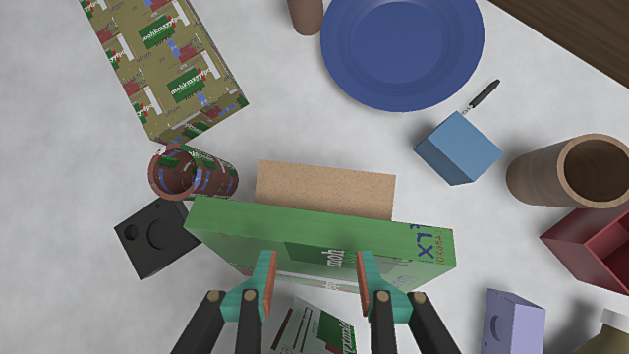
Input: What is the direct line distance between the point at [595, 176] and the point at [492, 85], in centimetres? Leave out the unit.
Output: 12.7
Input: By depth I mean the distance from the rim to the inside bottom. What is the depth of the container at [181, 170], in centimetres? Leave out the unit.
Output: 8.4
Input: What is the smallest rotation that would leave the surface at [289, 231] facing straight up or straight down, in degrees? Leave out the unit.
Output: 25
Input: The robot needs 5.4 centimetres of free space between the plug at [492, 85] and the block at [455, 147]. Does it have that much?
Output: no
